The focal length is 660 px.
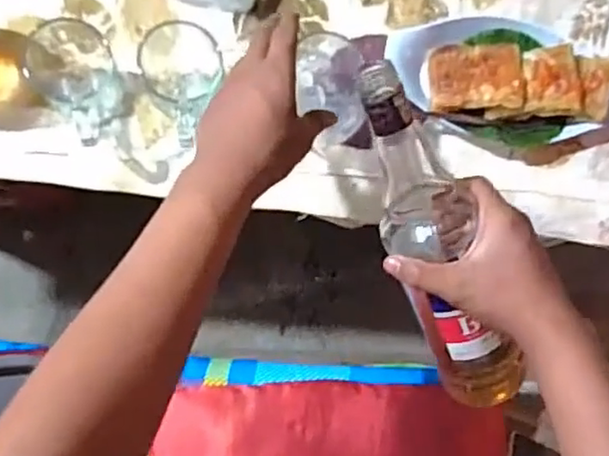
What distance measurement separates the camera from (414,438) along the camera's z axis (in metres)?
0.64

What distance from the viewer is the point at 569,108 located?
24.91 inches

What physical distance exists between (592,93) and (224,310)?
67.5 cm

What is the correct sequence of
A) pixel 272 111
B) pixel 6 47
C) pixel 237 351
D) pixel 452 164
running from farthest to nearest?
pixel 237 351 → pixel 452 164 → pixel 6 47 → pixel 272 111

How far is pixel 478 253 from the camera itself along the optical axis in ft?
1.50

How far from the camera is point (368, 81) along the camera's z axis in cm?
44.0

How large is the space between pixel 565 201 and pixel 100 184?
1.521 feet

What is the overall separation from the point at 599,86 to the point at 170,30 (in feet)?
1.39

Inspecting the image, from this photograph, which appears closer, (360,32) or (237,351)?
(360,32)

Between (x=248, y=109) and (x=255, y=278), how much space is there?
68.0 centimetres

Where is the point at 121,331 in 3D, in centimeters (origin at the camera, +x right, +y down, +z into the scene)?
(-9.2, 5.3, 33.6)

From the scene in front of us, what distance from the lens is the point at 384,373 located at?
0.70m

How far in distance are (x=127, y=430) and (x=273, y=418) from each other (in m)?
0.33

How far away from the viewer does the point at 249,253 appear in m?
1.10

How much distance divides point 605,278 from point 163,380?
98.5cm

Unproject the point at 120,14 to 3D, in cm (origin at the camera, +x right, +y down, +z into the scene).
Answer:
(-17.5, -20.4, 66.8)

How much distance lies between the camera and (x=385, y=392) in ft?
2.17

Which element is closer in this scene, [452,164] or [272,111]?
[272,111]

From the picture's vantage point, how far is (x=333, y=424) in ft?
2.09

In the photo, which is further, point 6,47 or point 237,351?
point 237,351

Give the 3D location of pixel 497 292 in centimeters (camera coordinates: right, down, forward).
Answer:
(13.4, 4.5, 44.3)

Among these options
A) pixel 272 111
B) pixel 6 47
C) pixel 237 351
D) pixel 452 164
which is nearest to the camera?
pixel 272 111

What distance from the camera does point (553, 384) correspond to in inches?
16.29
